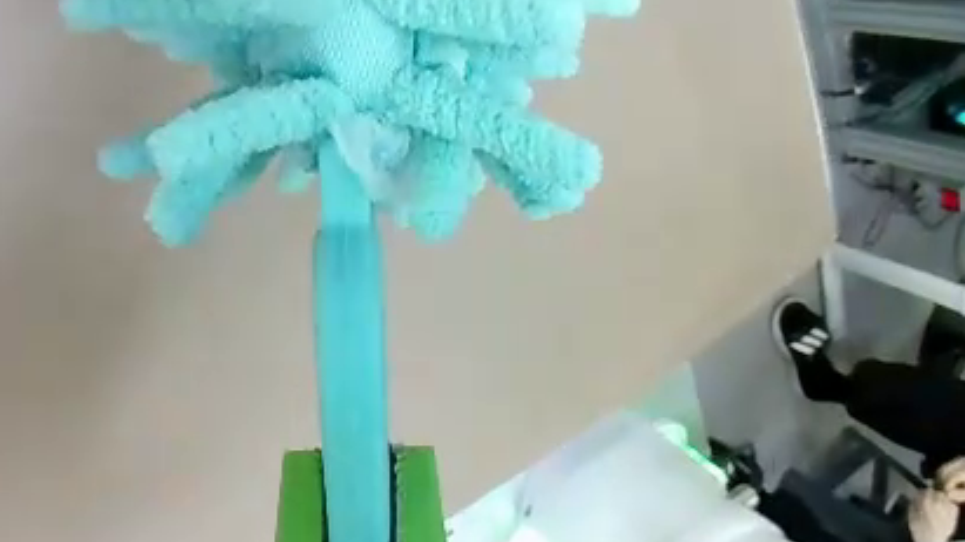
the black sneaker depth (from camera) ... 1758 mm
